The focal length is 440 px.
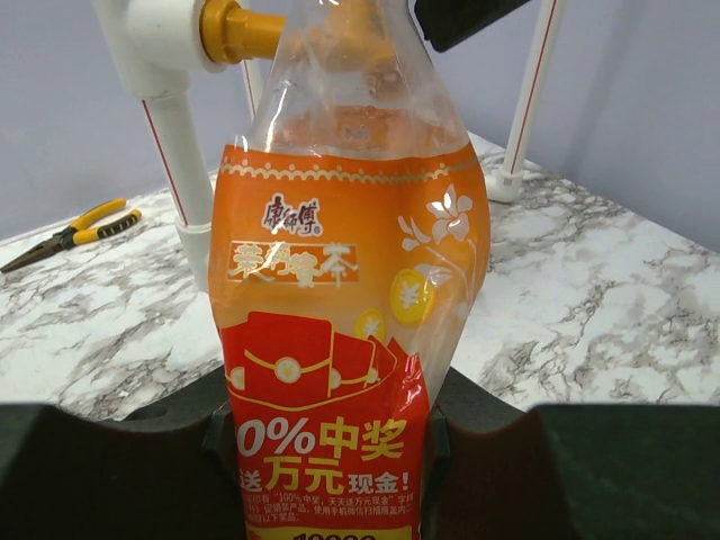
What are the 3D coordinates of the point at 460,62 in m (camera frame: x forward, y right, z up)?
(0.778, 0.172, 0.378)

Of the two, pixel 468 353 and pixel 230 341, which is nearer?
pixel 230 341

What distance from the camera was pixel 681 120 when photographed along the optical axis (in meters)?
0.555

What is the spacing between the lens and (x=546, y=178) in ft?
2.203

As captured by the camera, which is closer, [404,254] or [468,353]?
[404,254]

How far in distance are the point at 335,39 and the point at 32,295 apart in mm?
546

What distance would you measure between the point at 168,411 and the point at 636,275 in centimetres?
56.7

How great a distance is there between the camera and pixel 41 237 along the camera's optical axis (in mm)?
557

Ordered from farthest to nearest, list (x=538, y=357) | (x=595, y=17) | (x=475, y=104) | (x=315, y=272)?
(x=475, y=104) > (x=595, y=17) > (x=538, y=357) > (x=315, y=272)

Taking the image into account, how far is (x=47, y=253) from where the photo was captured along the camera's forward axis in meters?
0.530

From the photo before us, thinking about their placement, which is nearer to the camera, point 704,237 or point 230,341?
point 230,341

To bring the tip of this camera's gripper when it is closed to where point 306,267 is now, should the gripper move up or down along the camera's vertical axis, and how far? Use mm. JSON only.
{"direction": "up", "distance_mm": 20}

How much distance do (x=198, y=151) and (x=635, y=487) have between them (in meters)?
0.274

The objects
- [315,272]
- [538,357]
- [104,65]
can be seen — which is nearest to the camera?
[315,272]

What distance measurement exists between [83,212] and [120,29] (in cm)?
49.0

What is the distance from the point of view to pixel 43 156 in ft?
1.769

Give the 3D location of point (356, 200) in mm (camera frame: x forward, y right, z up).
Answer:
(74, -1, 13)

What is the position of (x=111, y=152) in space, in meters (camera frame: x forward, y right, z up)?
(0.585, -0.337, 0.165)

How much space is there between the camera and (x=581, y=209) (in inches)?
24.10

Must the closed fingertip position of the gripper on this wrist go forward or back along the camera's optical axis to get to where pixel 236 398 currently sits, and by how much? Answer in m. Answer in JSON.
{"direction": "back", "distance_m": 0.074}

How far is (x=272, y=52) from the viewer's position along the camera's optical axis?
0.197 meters

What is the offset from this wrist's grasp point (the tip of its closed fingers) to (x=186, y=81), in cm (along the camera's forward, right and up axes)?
(7.6, -8.5, 11.9)

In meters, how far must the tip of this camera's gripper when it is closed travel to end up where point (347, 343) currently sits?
0.078

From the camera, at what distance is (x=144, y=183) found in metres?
0.633

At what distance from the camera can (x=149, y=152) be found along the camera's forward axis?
613 mm

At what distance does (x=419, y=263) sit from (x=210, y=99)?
640mm

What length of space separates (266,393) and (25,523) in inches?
1.54
